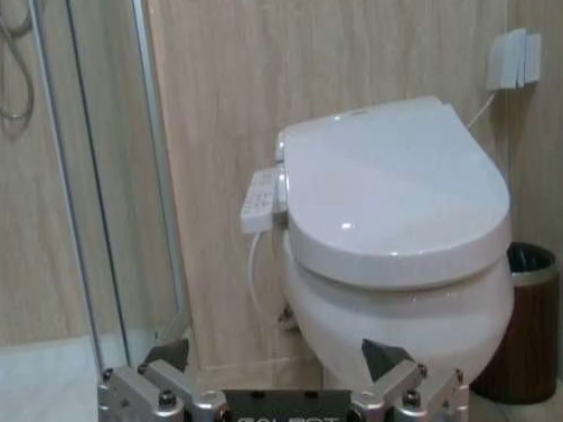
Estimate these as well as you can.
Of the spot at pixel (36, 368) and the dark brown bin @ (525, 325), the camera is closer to the dark brown bin @ (525, 325).
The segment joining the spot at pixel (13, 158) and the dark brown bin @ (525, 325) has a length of 160.4 cm.
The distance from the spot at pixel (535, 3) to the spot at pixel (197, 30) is 95.0 cm.
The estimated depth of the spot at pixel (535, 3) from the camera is 102.7 cm.
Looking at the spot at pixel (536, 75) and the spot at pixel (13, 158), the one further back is the spot at pixel (13, 158).
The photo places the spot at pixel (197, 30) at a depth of 116.6 cm.
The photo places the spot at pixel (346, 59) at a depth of 117.3 cm.
